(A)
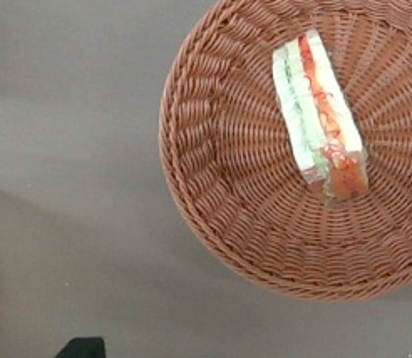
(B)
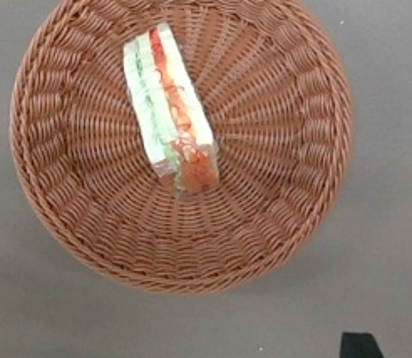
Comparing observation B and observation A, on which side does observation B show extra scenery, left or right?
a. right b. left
a. right
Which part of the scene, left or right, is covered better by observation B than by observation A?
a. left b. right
b. right
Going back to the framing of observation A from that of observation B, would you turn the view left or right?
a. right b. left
b. left
